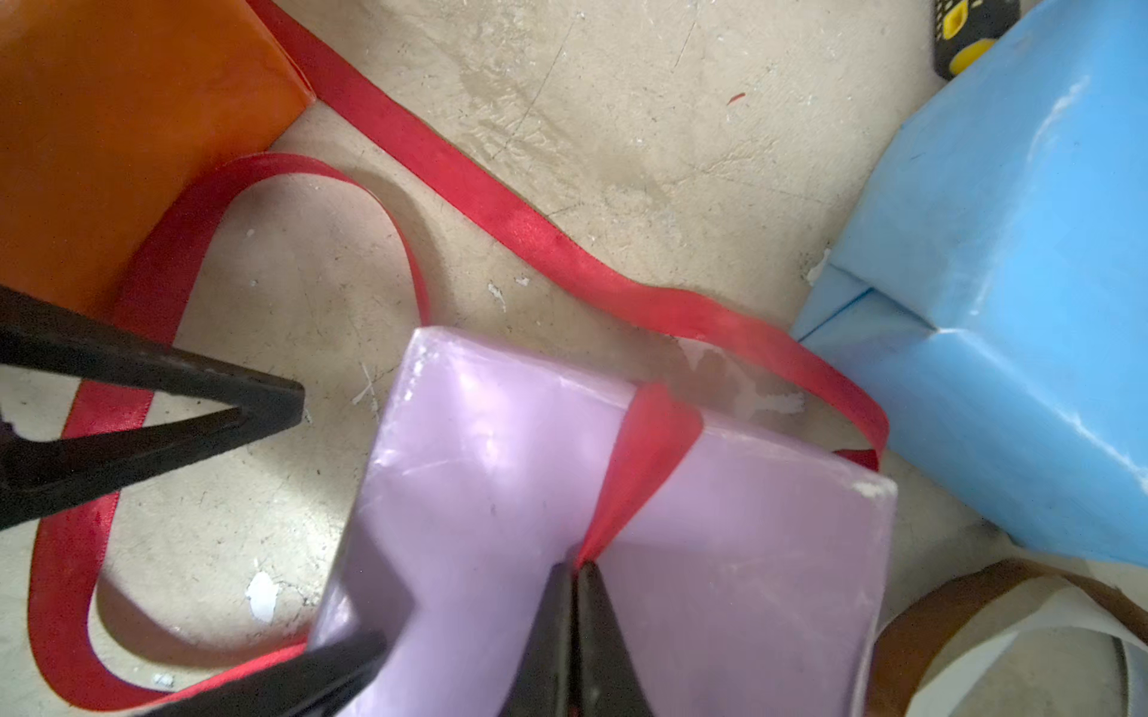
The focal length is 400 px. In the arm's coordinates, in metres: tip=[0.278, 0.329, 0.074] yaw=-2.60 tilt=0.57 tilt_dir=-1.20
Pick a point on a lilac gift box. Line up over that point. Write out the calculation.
Lilac gift box: at (743, 571)
Where the gripper would land: (554, 505)
Error right in the picture ≈ 0.041 m
Error up in the picture ≈ 0.004 m
Picture right, in the arm's axes = (cos(yaw), sin(yaw)) = (cos(-2.60), sin(-2.60)) = (-0.857, -0.516)
Picture up, in the arm's axes = (-sin(yaw), cos(yaw)) = (0.516, -0.857)
Move = error right · picture right + error up · picture up = 0.041 · (-0.857, -0.516) + 0.004 · (0.516, -0.857) = (-0.033, -0.025) m
New position = tip + move = (0.278, 0.329) + (-0.033, -0.025) = (0.245, 0.304) m
Length of the move = √((-0.033)² + (-0.025)²) = 0.041 m
Lined up before the move (within 0.02 m)? 0.041 ≥ 0.02, so no
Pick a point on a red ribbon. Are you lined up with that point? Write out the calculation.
Red ribbon: at (675, 312)
Where the gripper would land: (554, 505)
Error right in the picture ≈ 0.053 m
Error up in the picture ≈ 0.079 m
Picture right, in the arm's axes = (cos(yaw), sin(yaw)) = (cos(-2.60), sin(-2.60)) = (-0.857, -0.516)
Picture up, in the arm's axes = (-sin(yaw), cos(yaw)) = (0.516, -0.857)
Move = error right · picture right + error up · picture up = 0.053 · (-0.857, -0.516) + 0.079 · (0.516, -0.857) = (-0.005, -0.095) m
New position = tip + move = (0.278, 0.329) + (-0.005, -0.095) = (0.273, 0.234) m
Length of the move = √((-0.005)² + (-0.095)²) = 0.095 m
Lined up (within 0.02 m)? 0.095 ≥ 0.02, so no
